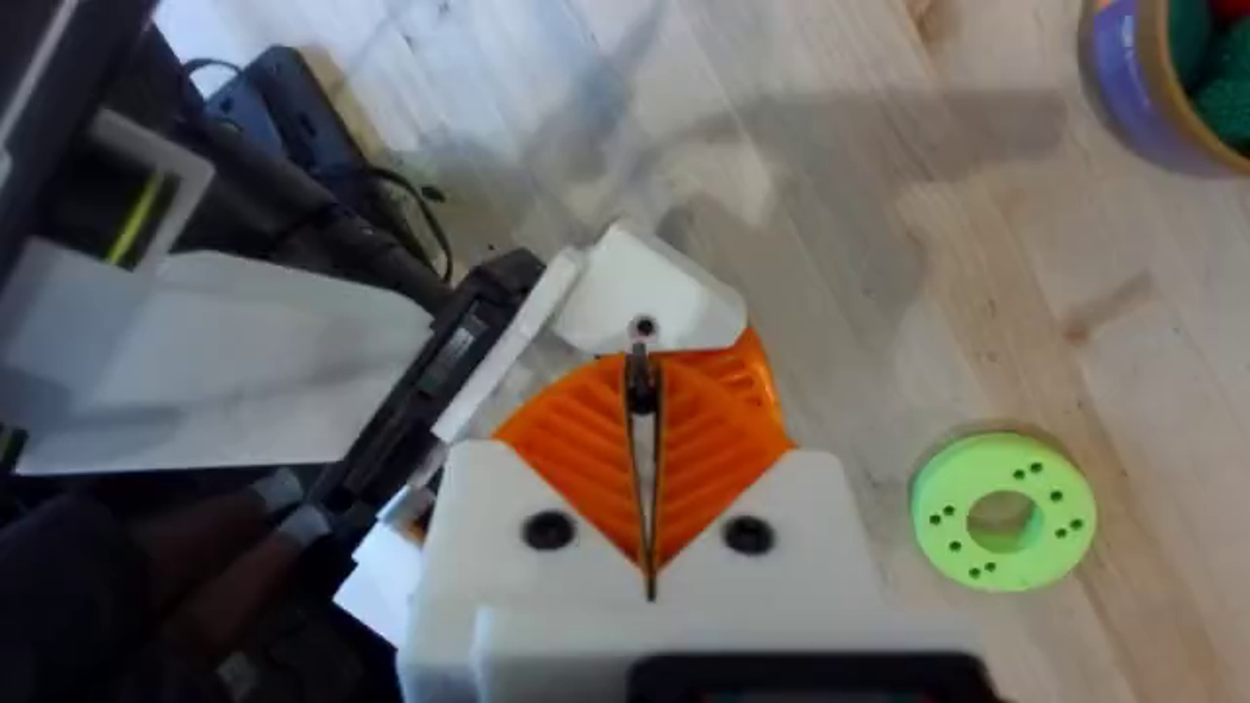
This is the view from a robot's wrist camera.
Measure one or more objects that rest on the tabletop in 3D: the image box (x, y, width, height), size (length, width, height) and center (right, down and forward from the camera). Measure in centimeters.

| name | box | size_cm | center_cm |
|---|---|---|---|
| lime green plastic ring | [912, 432, 186, 160] | [8.8, 8.7, 2.1] | [20.2, 8.3, 38.4] |

